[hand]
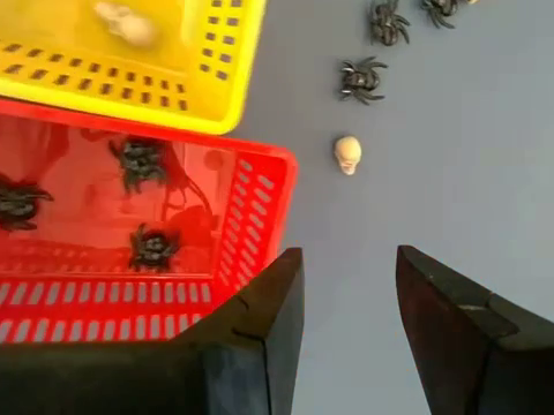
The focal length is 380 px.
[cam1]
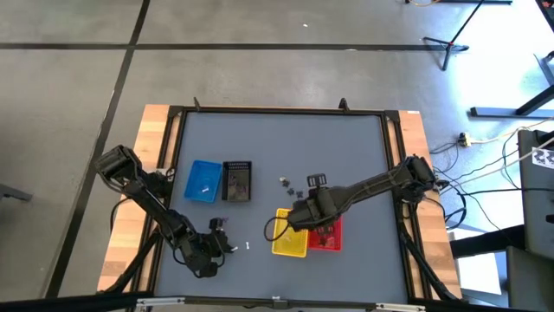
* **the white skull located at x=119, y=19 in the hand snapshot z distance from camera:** 16.4 cm
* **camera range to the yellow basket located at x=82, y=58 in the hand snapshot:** 17.3 cm
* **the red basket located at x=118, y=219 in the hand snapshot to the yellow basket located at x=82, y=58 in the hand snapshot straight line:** 8.2 cm
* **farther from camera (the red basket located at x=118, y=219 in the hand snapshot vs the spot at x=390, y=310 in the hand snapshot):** The spot at x=390, y=310 in the hand snapshot
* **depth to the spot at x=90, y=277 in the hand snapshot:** 21.7 cm
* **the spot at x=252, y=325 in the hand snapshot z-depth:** 6.4 cm
